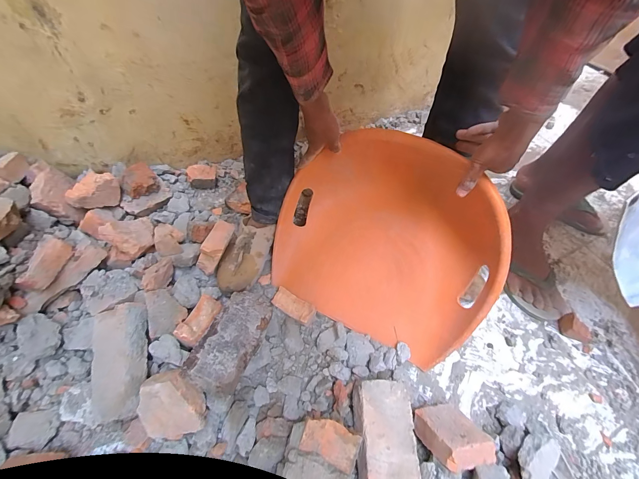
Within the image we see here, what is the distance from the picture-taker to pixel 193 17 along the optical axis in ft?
1.99

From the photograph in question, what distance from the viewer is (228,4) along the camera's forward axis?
2.036 feet

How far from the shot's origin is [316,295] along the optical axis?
26.08 inches

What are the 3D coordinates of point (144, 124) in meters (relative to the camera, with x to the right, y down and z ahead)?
(-0.413, -0.271, 0.721)

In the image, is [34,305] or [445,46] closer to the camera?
[34,305]

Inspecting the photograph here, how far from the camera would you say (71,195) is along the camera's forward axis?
669 millimetres

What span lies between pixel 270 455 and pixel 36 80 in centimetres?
80.6

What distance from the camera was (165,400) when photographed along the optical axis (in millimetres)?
467

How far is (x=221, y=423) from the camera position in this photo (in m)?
0.52

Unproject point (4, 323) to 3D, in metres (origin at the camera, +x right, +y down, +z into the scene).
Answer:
(-0.548, 0.146, 0.532)

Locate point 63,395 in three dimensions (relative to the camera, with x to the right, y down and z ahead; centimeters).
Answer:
(-43.7, 26.6, 52.4)

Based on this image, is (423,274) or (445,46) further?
(445,46)

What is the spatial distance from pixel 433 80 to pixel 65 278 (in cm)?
116.6

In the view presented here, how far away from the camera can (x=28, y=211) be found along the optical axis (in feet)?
2.01

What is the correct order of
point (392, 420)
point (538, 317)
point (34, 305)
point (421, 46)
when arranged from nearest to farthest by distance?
point (392, 420), point (34, 305), point (538, 317), point (421, 46)

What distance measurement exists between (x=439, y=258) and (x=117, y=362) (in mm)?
610

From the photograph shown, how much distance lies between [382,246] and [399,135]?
22.9 centimetres

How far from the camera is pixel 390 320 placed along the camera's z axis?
630mm

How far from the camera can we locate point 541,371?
628 millimetres

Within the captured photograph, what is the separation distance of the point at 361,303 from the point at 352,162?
0.30 metres

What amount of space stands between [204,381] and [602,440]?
2.370ft

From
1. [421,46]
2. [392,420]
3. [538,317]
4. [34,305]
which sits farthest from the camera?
[421,46]

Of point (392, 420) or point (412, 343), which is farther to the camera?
point (412, 343)
